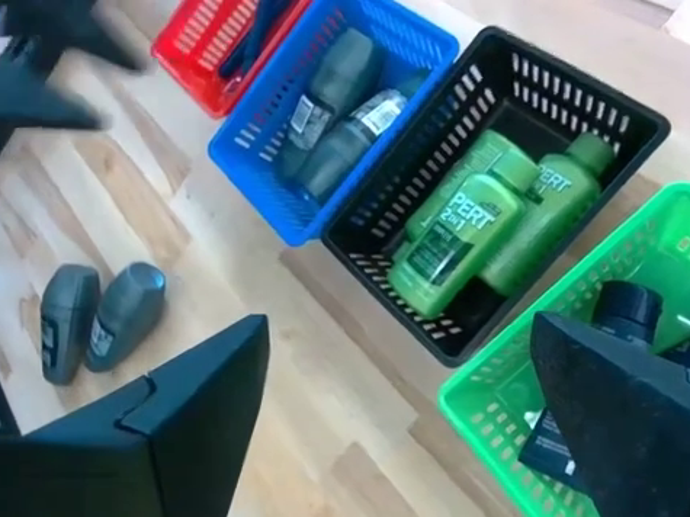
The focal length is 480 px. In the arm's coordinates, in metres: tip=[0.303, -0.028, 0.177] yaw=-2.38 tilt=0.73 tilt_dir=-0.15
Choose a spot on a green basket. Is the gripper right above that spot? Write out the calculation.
Green basket: pixel (682, 249)
Where the gripper would land: (542, 350)
Error right in the picture ≈ 0.072 m
Error up in the picture ≈ 0.050 m
Picture right, in the arm's axes = (cos(yaw), sin(yaw)) = (cos(-2.38), sin(-2.38)) = (-0.724, -0.690)
Picture up, in the arm's axes = (-sin(yaw), cos(yaw)) = (0.690, -0.724)
Move = error right × picture right + error up × picture up = 0.072 × (-0.724, -0.690) + 0.050 × (0.690, -0.724) = (-0.018, -0.086) m
Goal = tip + move = (0.303, -0.028) + (-0.018, -0.086) = (0.285, -0.114) m
Length of the move = √((-0.018)² + (-0.086)²) = 0.088 m
Lined up (within 0.02 m)? 0.088 ≥ 0.02, so no
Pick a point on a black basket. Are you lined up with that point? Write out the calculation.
Black basket: pixel (510, 92)
Where the gripper would land: (542, 350)
Error right in the picture ≈ -0.005 m
Error up in the picture ≈ 0.155 m
Picture right, in the arm's axes = (cos(yaw), sin(yaw)) = (cos(-2.38), sin(-2.38)) = (-0.724, -0.690)
Picture up, in the arm's axes = (-sin(yaw), cos(yaw)) = (0.690, -0.724)
Move = error right × picture right + error up × picture up = -0.005 × (-0.724, -0.690) + 0.155 × (0.690, -0.724) = (0.111, -0.109) m
Goal = tip + move = (0.303, -0.028) + (0.111, -0.109) = (0.414, -0.137) m
Length of the move = √(0.111² + (-0.109)²) = 0.156 m
Lined up (within 0.02 m)? 0.156 ≥ 0.02, so no
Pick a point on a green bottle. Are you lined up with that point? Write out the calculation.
Green bottle: pixel (465, 234)
Where the gripper would land: (542, 350)
Error right in the picture ≈ -0.026 m
Error up in the picture ≈ 0.058 m
Picture right, in the arm's axes = (cos(yaw), sin(yaw)) = (cos(-2.38), sin(-2.38)) = (-0.724, -0.690)
Picture up, in the arm's axes = (-sin(yaw), cos(yaw)) = (0.690, -0.724)
Move = error right × picture right + error up × picture up = -0.026 × (-0.724, -0.690) + 0.058 × (0.690, -0.724) = (0.059, -0.024) m
Goal = tip + move = (0.303, -0.028) + (0.059, -0.024) = (0.362, -0.052) m
Length of the move = √(0.059² + (-0.024)²) = 0.064 m
Lined up (within 0.02 m)? 0.064 ≥ 0.02, so no
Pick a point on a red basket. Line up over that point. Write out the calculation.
Red basket: pixel (208, 28)
Where the gripper would land: (542, 350)
Error right in the picture ≈ -0.228 m
Error up in the picture ≈ 0.255 m
Picture right, in the arm's axes = (cos(yaw), sin(yaw)) = (cos(-2.38), sin(-2.38)) = (-0.724, -0.690)
Picture up, in the arm's axes = (-sin(yaw), cos(yaw)) = (0.690, -0.724)
Move = error right × picture right + error up × picture up = -0.228 × (-0.724, -0.690) + 0.255 × (0.690, -0.724) = (0.341, -0.027) m
Goal = tip + move = (0.303, -0.028) + (0.341, -0.027) = (0.644, -0.055) m
Length of the move = √(0.341² + (-0.027)²) = 0.342 m
Lined up before moving (within 0.02 m)? 0.342 ≥ 0.02, so no
